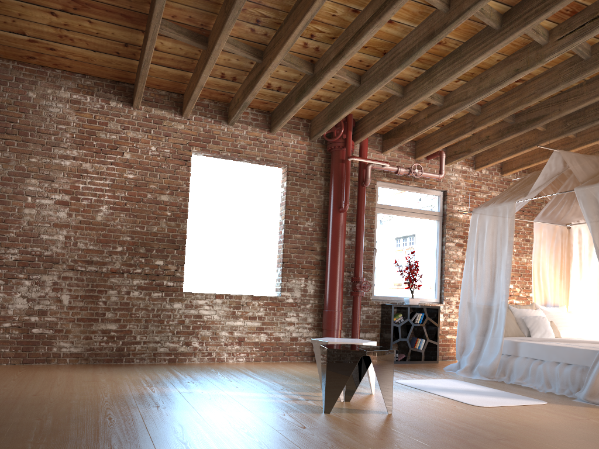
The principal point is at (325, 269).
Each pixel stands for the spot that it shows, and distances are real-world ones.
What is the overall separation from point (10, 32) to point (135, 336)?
11.4 ft

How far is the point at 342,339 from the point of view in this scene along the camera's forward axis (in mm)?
4925

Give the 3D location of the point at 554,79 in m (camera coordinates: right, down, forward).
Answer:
(2.48, -2.06, 5.60)

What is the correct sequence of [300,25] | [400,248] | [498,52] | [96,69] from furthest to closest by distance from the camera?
1. [400,248]
2. [96,69]
3. [498,52]
4. [300,25]

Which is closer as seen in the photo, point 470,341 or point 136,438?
point 136,438

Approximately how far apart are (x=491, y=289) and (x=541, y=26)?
293cm

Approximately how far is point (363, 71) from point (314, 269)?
268 centimetres

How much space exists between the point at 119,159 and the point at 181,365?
8.46 ft

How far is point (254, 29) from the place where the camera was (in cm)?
505

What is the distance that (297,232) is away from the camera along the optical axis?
23.3 ft

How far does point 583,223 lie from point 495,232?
71.7 inches

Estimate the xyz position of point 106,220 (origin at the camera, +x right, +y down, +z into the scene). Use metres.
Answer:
(-2.59, -0.57, 6.10)

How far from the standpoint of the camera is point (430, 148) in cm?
760

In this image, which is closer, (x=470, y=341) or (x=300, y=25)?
(x=300, y=25)

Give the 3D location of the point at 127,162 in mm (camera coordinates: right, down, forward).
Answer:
(-2389, -1291, 6231)

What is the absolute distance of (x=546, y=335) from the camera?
6.54m

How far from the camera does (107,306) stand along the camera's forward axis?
6.08 metres

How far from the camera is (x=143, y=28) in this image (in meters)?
5.08

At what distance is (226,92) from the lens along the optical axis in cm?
644

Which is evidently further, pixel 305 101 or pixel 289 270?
pixel 289 270

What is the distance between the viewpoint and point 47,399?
396cm

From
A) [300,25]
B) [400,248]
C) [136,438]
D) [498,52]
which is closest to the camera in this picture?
[136,438]

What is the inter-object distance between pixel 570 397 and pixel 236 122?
512cm
